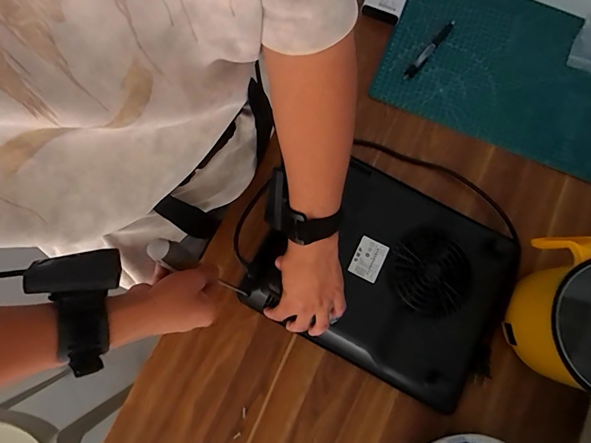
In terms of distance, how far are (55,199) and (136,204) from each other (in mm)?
59

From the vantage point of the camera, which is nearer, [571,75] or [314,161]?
[314,161]

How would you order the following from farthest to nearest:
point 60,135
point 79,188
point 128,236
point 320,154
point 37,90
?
1. point 128,236
2. point 320,154
3. point 79,188
4. point 60,135
5. point 37,90

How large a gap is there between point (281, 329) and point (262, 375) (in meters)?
0.070

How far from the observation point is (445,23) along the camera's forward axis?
0.669m

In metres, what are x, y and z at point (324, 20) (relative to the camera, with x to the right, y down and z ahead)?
(0.018, -0.128, 0.238)

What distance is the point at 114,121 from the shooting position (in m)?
0.225

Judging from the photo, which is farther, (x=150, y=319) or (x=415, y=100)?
(x=415, y=100)

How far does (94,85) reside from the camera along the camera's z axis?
0.694 ft

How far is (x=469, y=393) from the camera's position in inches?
20.88

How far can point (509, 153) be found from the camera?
0.616 metres

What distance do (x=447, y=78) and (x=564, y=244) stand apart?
330 millimetres

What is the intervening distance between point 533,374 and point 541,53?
0.540 meters

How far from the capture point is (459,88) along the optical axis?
640 mm

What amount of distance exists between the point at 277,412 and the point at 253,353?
86mm

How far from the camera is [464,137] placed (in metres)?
0.625

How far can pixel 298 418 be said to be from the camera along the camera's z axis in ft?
1.730

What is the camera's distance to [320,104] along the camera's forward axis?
0.917 ft

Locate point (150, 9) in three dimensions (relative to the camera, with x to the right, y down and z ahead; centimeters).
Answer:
(-8.8, -12.9, 22.7)

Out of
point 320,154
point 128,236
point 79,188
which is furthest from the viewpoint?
point 128,236

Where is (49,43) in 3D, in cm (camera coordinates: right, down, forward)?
(-12.4, -9.0, 18.8)

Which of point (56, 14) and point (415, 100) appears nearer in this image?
point (56, 14)

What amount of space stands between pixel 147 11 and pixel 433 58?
1.850 ft
